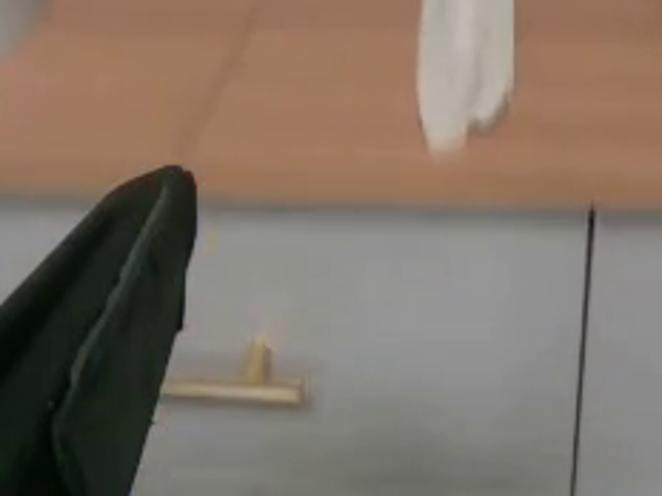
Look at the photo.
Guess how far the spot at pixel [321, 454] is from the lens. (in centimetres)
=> 47.5
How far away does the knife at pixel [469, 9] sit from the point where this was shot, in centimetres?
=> 36.1
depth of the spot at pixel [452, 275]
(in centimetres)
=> 35.2
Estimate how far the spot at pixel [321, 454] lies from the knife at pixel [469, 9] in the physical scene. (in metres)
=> 0.234
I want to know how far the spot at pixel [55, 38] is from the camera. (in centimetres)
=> 40.6
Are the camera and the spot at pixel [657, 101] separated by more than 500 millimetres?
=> nope
